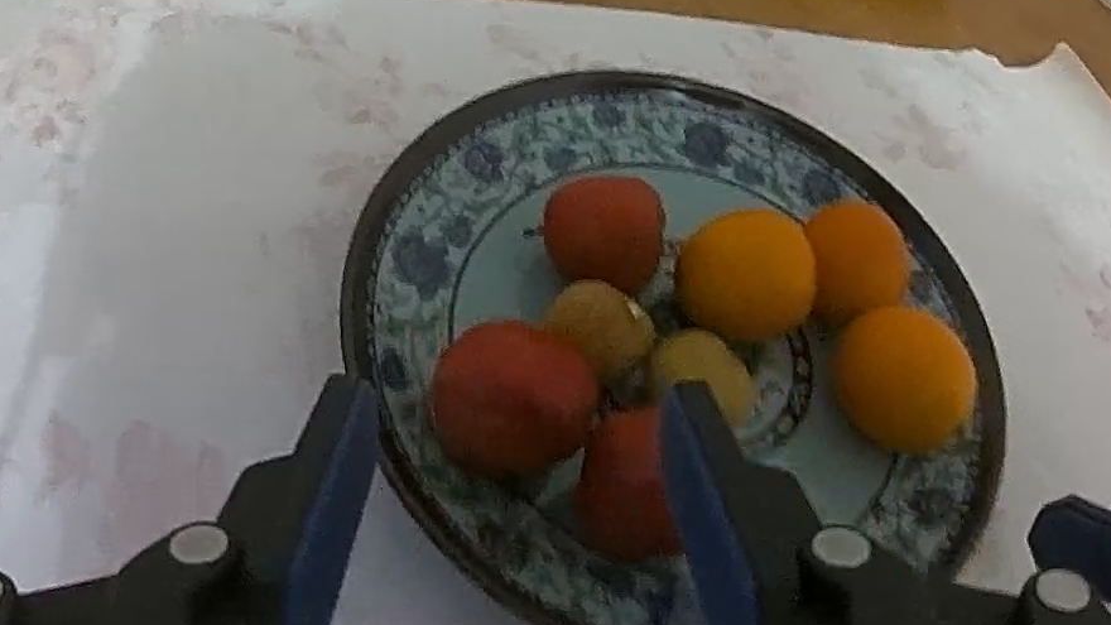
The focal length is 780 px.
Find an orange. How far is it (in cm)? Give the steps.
Pixel: (744, 268)
Endpoints: (734, 213), (756, 341)
Size in the image = sqrt((756 - 734)**2 + (341 - 213)**2) = 130 px
Real size ~ 3.2 cm
Distance = focal length * real size / size in the image = 780 * 3.2 / 130 = 19.2 cm
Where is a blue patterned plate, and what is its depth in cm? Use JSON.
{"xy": [442, 255], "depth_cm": 19.3}
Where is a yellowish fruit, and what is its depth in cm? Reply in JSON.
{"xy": [695, 352], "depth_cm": 16.5}
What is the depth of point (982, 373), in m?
0.182
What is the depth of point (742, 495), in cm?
8.7
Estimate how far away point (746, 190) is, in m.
0.230
